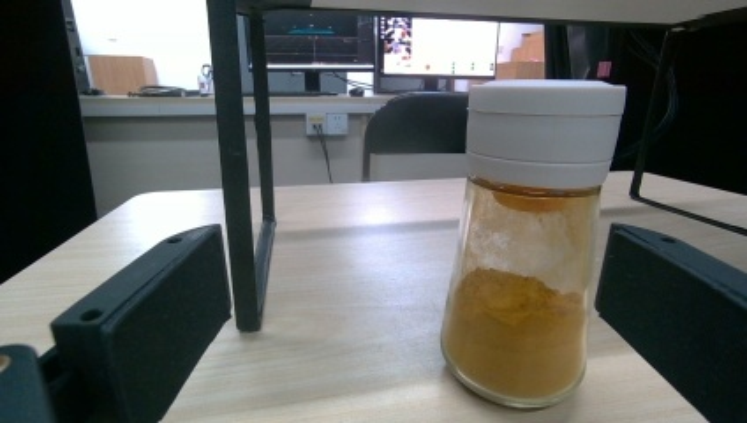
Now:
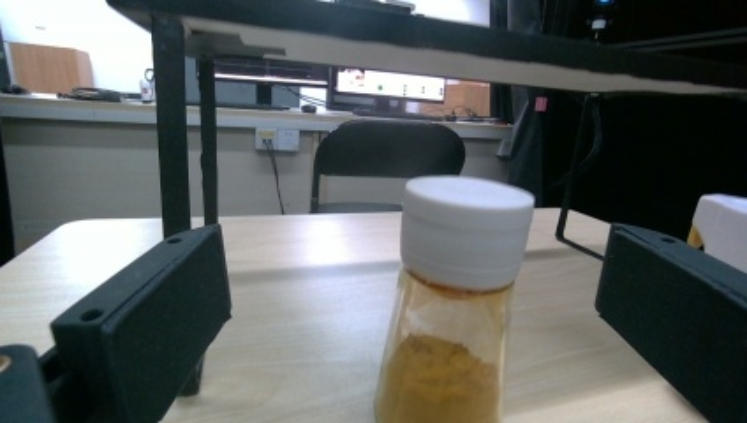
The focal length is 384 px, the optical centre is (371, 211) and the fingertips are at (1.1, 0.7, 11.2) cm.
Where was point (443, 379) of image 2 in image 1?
[518, 306]
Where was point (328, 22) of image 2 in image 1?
out of view
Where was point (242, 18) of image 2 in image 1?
out of view
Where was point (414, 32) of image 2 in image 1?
out of view
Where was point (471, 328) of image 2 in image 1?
[547, 252]
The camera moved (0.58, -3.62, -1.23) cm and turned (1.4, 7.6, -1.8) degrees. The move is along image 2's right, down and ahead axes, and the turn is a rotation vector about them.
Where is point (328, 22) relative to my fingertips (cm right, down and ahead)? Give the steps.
Same point in image 1: out of view, so can't triangulate
Depth by eye ≈ 19.2 cm
Right of the camera = (x - centre x) · depth / focal length = (328 - 371) · 19.2 / 384 = -2.1 cm
Down from the camera = (y - centre y) · depth / focal length = (22 - 211) · 19.2 / 384 = -9.4 cm
From the fingertips = (right, down, depth) - fingertips = (-2.1, -9.4, 19.2) - (1.1, 0.7, 11.2) = (-3.2, -10.1, 8.0) cm
Between the fingers? no
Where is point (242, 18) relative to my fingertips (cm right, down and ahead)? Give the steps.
Same point in image 1: out of view, so can't triangulate
Depth by eye ≈ 18.2 cm
Right of the camera = (x - centre x) · depth / focal length = (242 - 371) · 18.2 / 384 = -6.1 cm
Down from the camera = (y - centre y) · depth / focal length = (18 - 211) · 18.2 / 384 = -9.1 cm
From the fingertips = (right, down, depth) - fingertips = (-6.1, -9.1, 18.2) - (1.1, 0.7, 11.2) = (-7.2, -9.8, 7.0) cm
Between the fingers? no
